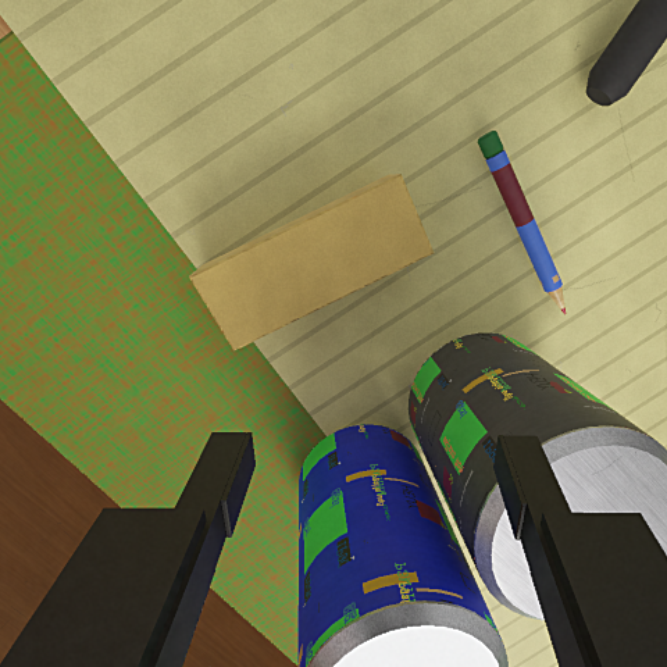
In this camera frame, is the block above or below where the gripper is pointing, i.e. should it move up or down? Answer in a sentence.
Pointing the TCP at the block means moving it in the image up.

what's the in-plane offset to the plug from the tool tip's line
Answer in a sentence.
The in-plane displacement between the gripper axis and the plug amounts to 10.6 cm right and 9.2 cm up.

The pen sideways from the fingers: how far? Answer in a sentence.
In the left-right direction, the pen is displaced from the claw by 6.6 cm right.

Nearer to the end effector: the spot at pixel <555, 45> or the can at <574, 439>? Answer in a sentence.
Between the can at <574, 439> and the spot at pixel <555, 45>, my fingertips are closest to the can at <574, 439>.

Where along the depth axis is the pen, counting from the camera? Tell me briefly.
The pen is at a depth of 22.9 cm.

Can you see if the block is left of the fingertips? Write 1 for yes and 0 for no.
1

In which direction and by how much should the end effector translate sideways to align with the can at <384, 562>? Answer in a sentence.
Lining my fingers up with the can at <384, 562> takes a sideways move of 0.2 cm right.

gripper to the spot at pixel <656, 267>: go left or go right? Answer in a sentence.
Relative to my fingers, the spot at pixel <656, 267> is on my right.

